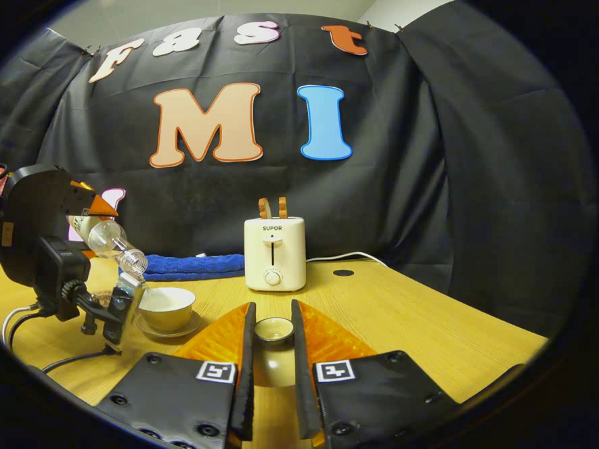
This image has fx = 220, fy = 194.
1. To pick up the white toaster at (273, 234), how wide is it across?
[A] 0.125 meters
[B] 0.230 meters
[A] 0.125 meters
